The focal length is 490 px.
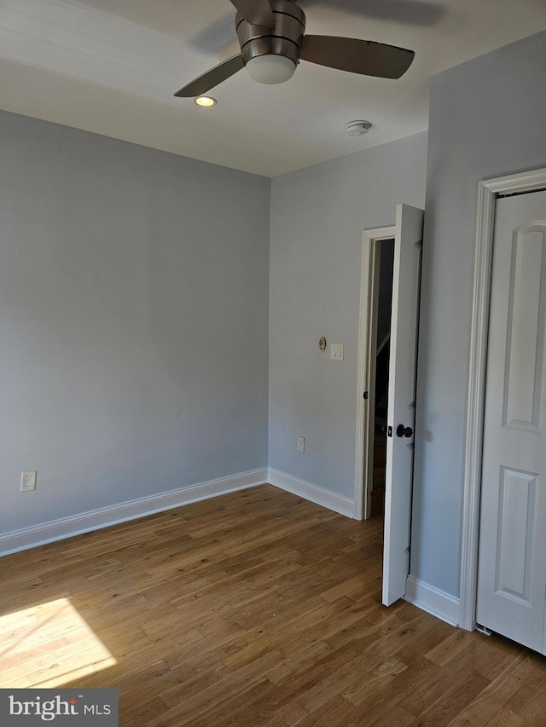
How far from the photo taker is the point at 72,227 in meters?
3.10

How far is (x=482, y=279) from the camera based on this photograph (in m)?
2.19

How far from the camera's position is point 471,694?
1944 mm

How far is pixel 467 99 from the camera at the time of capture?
2.21m

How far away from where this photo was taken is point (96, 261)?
3.22m

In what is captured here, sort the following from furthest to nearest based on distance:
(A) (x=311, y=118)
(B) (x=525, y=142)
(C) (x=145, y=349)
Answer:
(C) (x=145, y=349) > (A) (x=311, y=118) > (B) (x=525, y=142)

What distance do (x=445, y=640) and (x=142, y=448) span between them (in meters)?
2.27

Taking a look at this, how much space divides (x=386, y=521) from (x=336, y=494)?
129 centimetres

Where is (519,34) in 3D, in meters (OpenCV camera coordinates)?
(1.00, -1.33, 1.97)

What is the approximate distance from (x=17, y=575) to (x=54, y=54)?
2.70 meters

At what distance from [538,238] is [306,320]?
80.3 inches

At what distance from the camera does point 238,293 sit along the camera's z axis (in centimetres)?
401

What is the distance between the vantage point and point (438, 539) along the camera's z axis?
2443 mm

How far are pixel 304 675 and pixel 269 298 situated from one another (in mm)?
2883

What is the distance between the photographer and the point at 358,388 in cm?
350

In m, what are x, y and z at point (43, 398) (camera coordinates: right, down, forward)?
(-1.44, 0.22, 3.05)

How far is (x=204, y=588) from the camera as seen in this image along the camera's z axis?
268 cm

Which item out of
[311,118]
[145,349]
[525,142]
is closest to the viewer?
[525,142]

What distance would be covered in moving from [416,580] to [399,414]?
2.95 feet

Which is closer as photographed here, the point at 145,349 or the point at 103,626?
the point at 103,626

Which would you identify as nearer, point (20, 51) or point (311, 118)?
point (20, 51)

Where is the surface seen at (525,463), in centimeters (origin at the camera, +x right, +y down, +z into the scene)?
(111, 44, 213)

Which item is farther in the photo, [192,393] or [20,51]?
[192,393]
